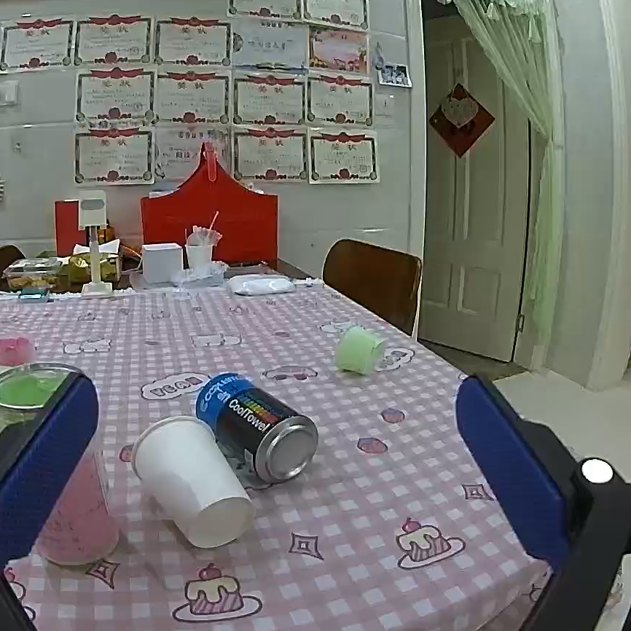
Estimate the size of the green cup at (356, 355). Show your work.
Physical size ~ 5.7 cm
Edges: (349, 371), (369, 331)
Size in pixels = sqrt((369 - 349)**2 + (371 - 331)**2) = 45 px
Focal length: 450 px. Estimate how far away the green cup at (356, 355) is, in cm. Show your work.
Depth = focal length * physical size / size in pixels = 450 * 5.7 / 45 = 57.0 cm
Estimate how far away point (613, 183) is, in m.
1.66
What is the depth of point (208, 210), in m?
1.31
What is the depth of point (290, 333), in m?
0.74
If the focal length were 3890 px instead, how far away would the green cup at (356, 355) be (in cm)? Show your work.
Depth = focal length * physical size / size in pixels = 3890 * 5.7 / 45 = 492.7 cm
